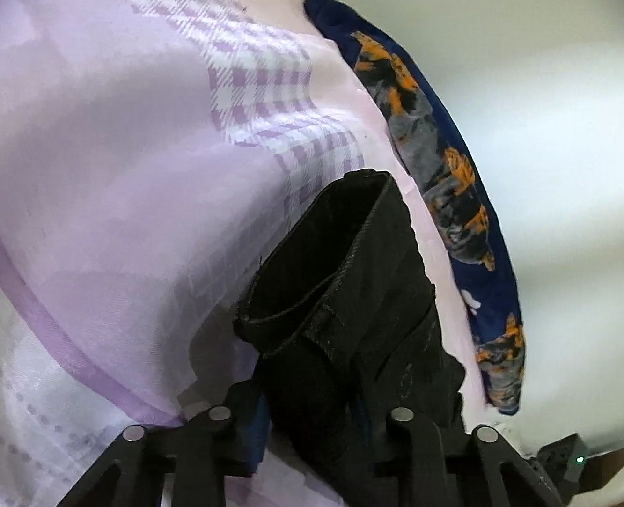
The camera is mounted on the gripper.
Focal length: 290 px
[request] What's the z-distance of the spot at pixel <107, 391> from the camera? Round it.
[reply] 0.07m
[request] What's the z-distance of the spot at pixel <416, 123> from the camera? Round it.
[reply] 0.39m
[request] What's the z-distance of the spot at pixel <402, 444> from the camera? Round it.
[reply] 0.06m
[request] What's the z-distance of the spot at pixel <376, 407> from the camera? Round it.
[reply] 0.08m
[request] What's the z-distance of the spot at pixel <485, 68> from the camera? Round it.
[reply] 0.41m
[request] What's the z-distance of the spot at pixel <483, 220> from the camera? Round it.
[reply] 0.45m
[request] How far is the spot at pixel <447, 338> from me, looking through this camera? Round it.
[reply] 0.39m
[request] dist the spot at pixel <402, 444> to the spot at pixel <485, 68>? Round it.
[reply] 0.64m
